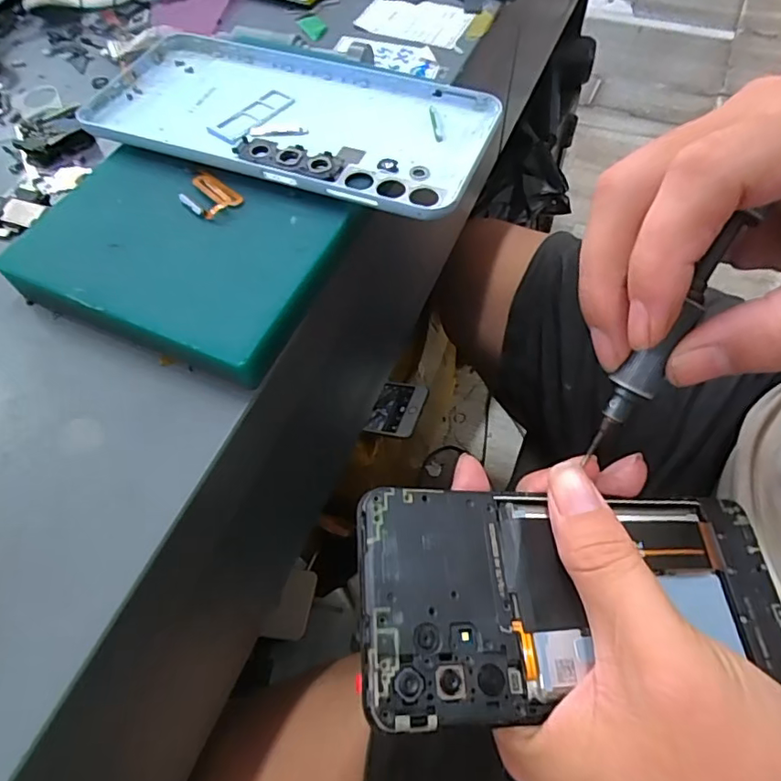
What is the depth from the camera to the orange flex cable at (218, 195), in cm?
20.7
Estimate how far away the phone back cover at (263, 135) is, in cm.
22.6
